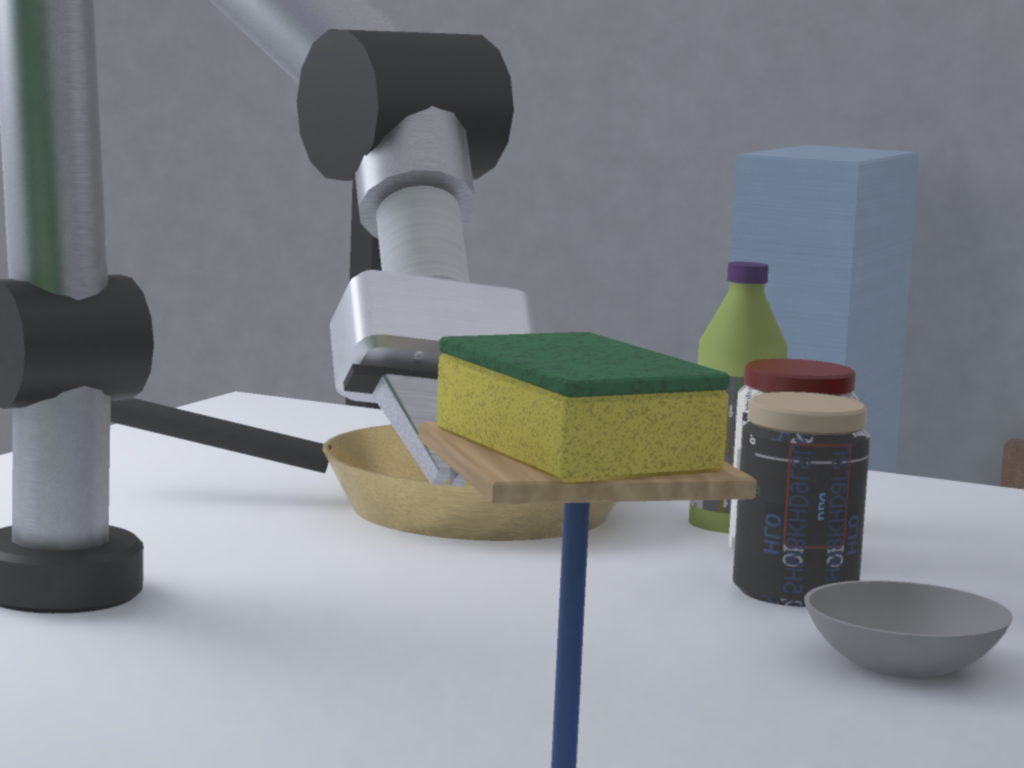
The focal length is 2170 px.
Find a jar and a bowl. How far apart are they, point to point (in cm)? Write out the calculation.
Jar: pixel (801, 495), depth ≈ 139.1 cm
Bowl: pixel (910, 617), depth ≈ 133.5 cm
Offset in the image plane ≈ 9.4 cm
Depth offset = 139.1 - 133.5 = 5.6 cm
Total distance = √(offset in the image plane² + depth offset²) = √(9.4² + 5.6²) = 10.9 cm
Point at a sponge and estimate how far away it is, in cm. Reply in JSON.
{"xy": [583, 405], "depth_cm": 75.5}
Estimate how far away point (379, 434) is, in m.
1.714
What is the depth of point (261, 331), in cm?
463.0
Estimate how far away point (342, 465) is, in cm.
157.3
